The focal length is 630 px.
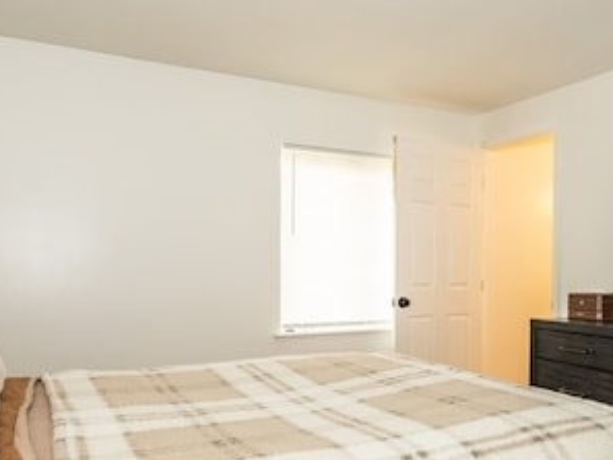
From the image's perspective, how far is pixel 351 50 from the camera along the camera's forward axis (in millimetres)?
3651

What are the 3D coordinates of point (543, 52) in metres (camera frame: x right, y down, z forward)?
(1.33, -0.99, 3.48)

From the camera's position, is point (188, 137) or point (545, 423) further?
point (188, 137)

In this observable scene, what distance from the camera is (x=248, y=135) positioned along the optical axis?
429cm

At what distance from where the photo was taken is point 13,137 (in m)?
3.82

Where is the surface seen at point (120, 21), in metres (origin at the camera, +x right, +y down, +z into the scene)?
(-0.88, -1.01, 3.47)

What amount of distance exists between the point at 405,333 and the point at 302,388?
8.06 feet

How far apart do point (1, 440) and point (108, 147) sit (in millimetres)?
2586

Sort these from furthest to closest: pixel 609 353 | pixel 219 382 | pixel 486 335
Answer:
pixel 486 335 > pixel 609 353 > pixel 219 382

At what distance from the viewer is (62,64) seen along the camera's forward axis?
154 inches

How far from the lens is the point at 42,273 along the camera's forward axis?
381 centimetres

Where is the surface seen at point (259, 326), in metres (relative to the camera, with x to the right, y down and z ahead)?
(-0.29, 0.65, 4.22)

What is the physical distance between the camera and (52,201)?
3.86m

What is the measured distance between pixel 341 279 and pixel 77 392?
260cm

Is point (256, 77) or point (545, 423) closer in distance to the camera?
point (545, 423)

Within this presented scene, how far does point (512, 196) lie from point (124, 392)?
379 cm

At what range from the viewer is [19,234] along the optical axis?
3.79m

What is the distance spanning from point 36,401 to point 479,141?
376 centimetres

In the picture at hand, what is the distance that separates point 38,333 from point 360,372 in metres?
2.19

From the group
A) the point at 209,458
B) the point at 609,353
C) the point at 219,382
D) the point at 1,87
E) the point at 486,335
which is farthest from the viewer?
the point at 486,335

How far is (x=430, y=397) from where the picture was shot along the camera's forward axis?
1844 mm

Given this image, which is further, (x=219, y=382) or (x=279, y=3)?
(x=279, y=3)

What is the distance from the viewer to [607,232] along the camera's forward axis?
3655 mm
